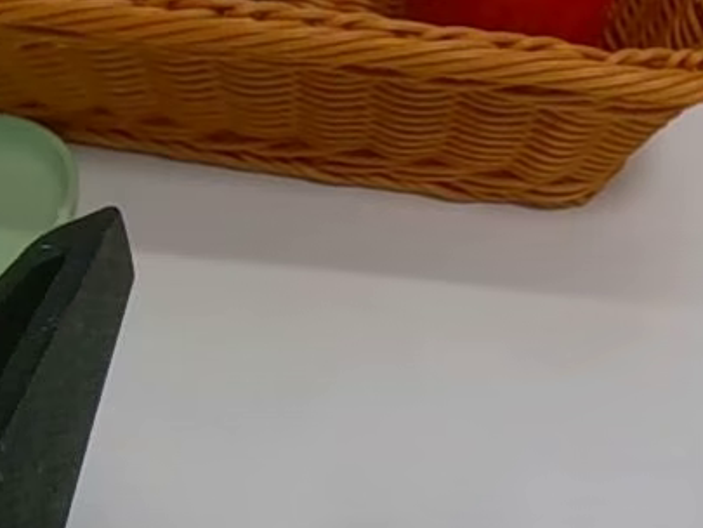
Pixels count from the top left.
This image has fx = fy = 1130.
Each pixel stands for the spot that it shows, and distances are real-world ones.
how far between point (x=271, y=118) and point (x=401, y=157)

It comes to 4.6 cm.

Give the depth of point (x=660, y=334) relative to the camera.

That's 37.3 cm.

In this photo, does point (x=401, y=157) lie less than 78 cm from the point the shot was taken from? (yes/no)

yes

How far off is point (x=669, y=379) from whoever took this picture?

That's 35.9 cm.

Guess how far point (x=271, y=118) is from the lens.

Roughly 37.6 cm.

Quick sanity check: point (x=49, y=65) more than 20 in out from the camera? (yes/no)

no

